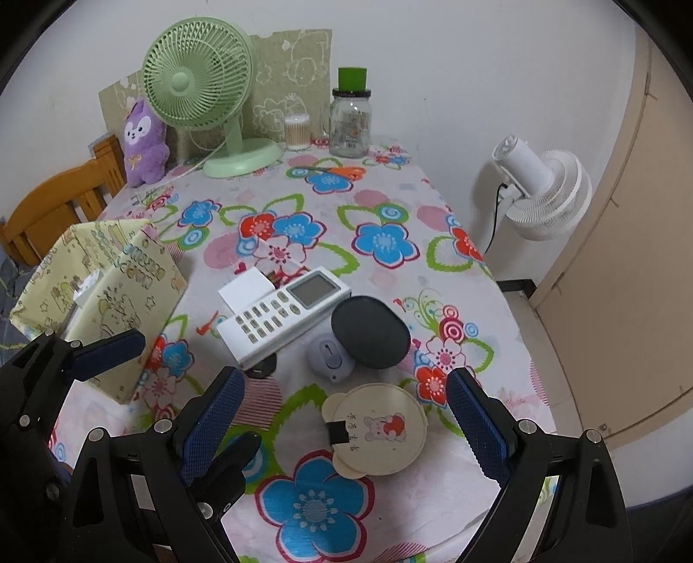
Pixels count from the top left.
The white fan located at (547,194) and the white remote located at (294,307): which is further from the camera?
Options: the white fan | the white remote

the white fan

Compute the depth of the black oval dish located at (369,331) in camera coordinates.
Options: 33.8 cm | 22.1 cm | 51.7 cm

22.1 cm

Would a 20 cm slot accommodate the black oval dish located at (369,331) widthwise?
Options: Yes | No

Yes

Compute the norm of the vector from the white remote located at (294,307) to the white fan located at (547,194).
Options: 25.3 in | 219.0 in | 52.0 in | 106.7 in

25.3 in

